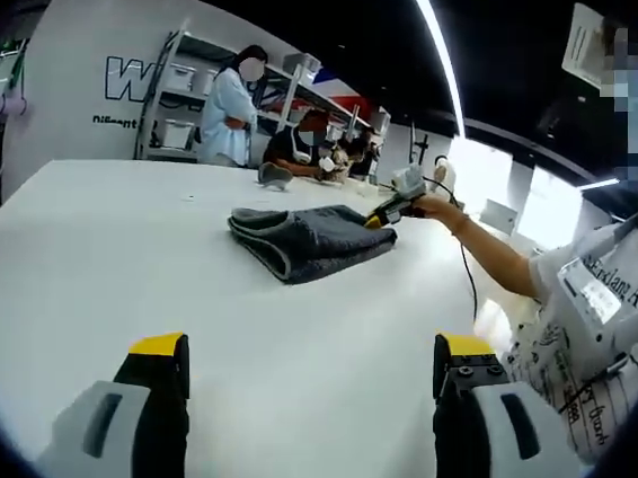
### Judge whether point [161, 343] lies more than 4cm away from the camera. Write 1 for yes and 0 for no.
1

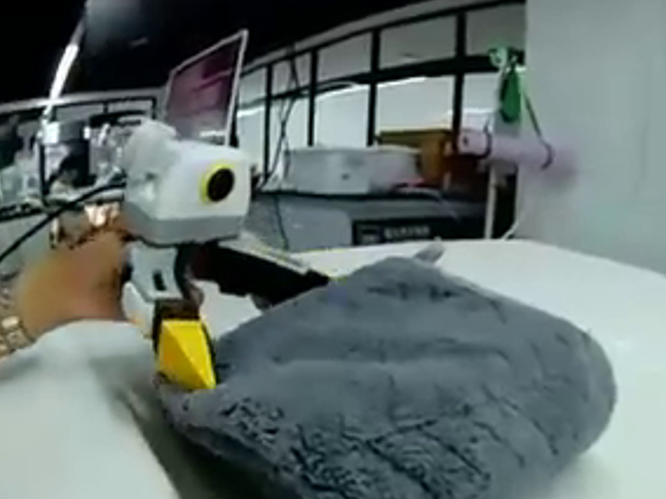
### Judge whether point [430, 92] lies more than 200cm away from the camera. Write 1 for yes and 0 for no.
1

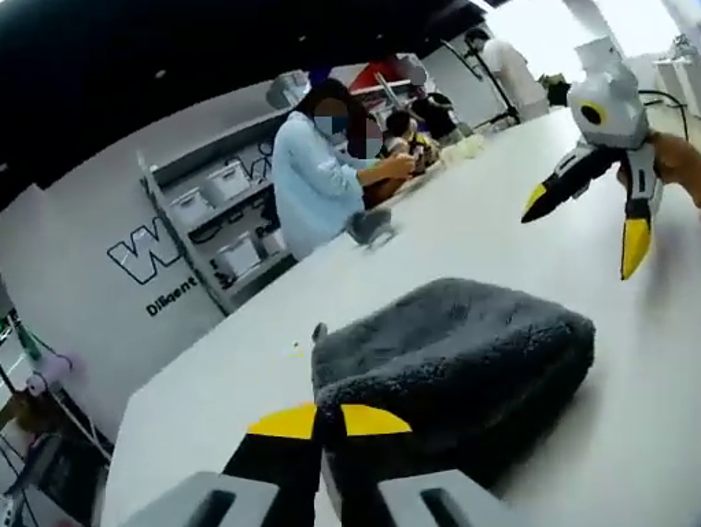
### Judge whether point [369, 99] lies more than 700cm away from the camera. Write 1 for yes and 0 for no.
0

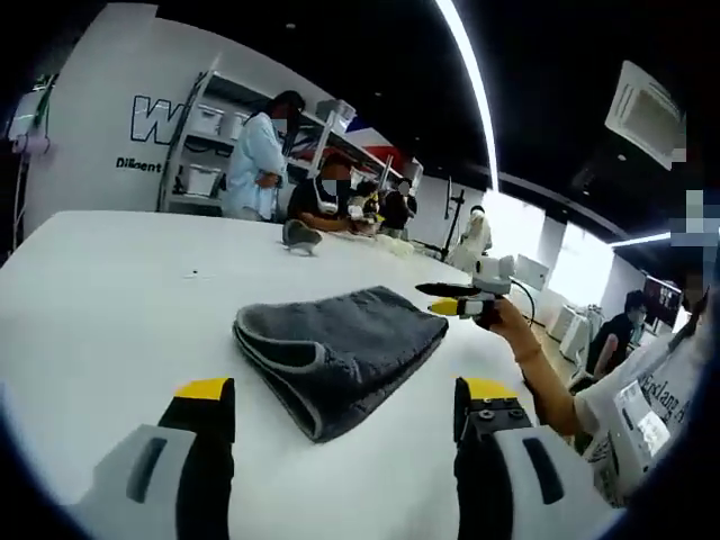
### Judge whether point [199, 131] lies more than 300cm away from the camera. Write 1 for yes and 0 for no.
0

